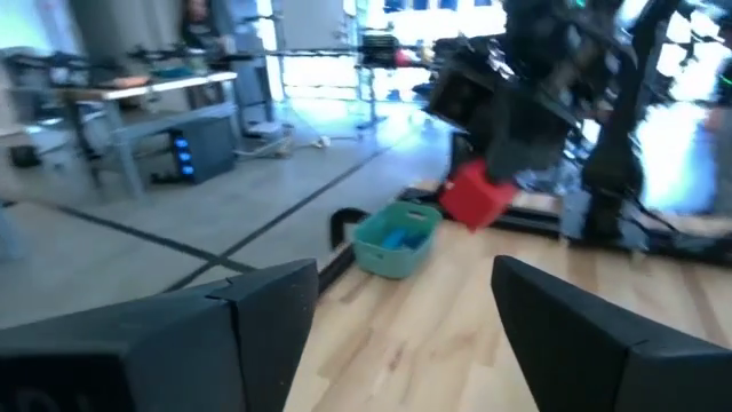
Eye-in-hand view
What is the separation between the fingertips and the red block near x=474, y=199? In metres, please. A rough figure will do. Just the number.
0.14
